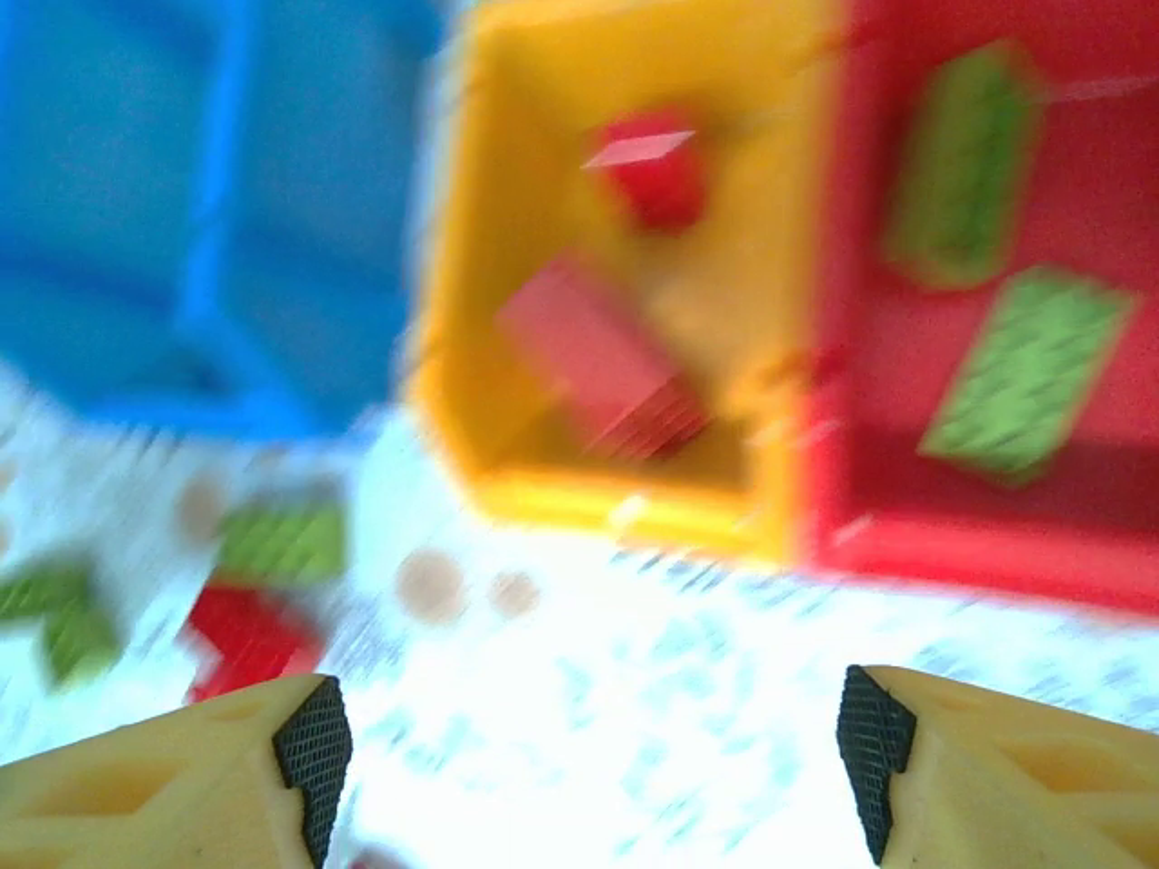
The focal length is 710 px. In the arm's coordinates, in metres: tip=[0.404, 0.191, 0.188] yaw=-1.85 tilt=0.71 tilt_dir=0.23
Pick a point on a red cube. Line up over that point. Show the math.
Red cube: at (649, 154)
Going straight down, the gripper lands at: (777, 603)
Offset right in the picture ~ -0.027 m
Offset up in the picture ~ 0.155 m
Picture right, in the arm's axes = (cos(yaw), sin(yaw)) = (cos(-1.85), sin(-1.85)) = (-0.276, -0.961)
Picture up, in the arm's axes = (-sin(yaw), cos(yaw)) = (0.961, -0.276)
Move = offset right * picture right + offset up * picture up = -0.027 * (-0.276, -0.961) + 0.155 * (0.961, -0.276) = (0.156, -0.017) m
New position = tip + move = (0.404, 0.191) + (0.156, -0.017) = (0.560, 0.174) m
Distance to move = sqrt(0.156**2 + (-0.017)**2) = 0.157 m
Lined up already (within 0.02 m)? 0.157 >= 0.02, so no
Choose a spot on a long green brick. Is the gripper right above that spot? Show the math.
Long green brick: at (1056, 324)
Going straight down, the gripper lands at: (777, 603)
Offset right in the picture ~ 0.093 m
Offset up in the picture ~ 0.086 m
Picture right, in the arm's axes = (cos(yaw), sin(yaw)) = (cos(-1.85), sin(-1.85)) = (-0.276, -0.961)
Picture up, in the arm's axes = (-sin(yaw), cos(yaw)) = (0.961, -0.276)
Move = offset right * picture right + offset up * picture up = 0.093 * (-0.276, -0.961) + 0.086 * (0.961, -0.276) = (0.057, -0.113) m
New position = tip + move = (0.404, 0.191) + (0.057, -0.113) = (0.461, 0.078) m
Distance to move = sqrt(0.057**2 + (-0.113)**2) = 0.127 m
Lined up (within 0.02 m)? 0.127 >= 0.02, so no
